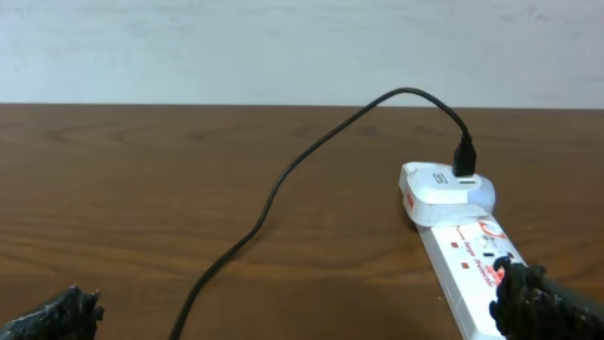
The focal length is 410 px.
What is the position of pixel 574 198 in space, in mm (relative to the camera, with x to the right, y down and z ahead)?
(277, 29, 426)

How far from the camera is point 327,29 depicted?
0.560 m

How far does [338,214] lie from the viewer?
1.291ft

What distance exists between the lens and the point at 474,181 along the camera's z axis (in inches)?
13.34

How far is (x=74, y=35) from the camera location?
0.556 meters

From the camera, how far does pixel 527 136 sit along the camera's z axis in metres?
0.540

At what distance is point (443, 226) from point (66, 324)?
305mm

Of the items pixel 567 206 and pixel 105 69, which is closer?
pixel 567 206

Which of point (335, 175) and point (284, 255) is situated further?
point (335, 175)

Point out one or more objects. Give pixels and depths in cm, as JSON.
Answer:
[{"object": "pale wall", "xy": [258, 19], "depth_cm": 55.1}]

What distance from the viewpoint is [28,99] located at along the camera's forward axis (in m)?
0.606

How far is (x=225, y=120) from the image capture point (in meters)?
0.566

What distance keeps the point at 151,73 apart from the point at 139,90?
3.6 cm

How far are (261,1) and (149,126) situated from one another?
0.748 ft

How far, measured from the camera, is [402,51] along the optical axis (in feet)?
1.891

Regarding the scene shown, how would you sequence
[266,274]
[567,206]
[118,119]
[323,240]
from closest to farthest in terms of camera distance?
[266,274], [323,240], [567,206], [118,119]

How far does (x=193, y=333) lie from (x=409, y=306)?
15.6 cm

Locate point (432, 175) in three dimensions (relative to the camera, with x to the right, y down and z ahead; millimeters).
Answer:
(108, 5, 345)
